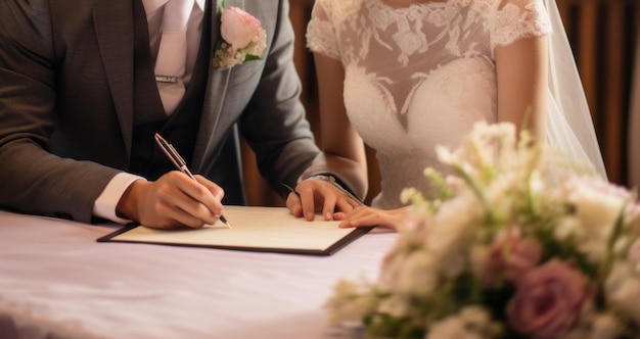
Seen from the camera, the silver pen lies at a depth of 1.64 m.
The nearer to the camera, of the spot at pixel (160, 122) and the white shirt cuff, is the white shirt cuff.
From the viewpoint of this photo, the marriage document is 1.43 m away.
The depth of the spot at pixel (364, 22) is 1.81 m.
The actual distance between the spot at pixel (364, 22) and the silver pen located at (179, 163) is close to 0.35 m.
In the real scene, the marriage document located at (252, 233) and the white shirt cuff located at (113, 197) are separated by 0.18 m, point to point.
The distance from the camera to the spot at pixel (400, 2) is 1.78 m.
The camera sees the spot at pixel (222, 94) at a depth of 1.78 m.
